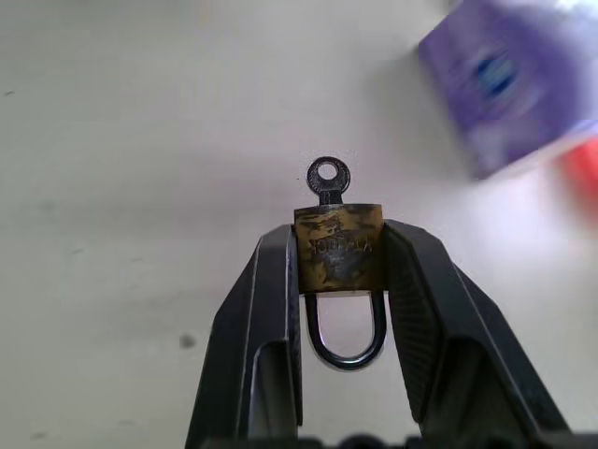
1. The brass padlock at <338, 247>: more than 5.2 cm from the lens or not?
yes
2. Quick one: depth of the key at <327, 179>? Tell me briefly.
I'd say 10.7 cm.
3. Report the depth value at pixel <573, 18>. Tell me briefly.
It's about 19.9 cm away.
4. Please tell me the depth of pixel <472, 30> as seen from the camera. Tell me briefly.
Looks like 22.2 cm.
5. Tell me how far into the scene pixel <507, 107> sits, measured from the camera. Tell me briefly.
Estimated at 21.6 cm.
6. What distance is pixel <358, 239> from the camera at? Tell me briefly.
About 9.4 cm.
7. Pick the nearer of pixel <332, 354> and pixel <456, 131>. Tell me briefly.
I'd say pixel <332, 354>.
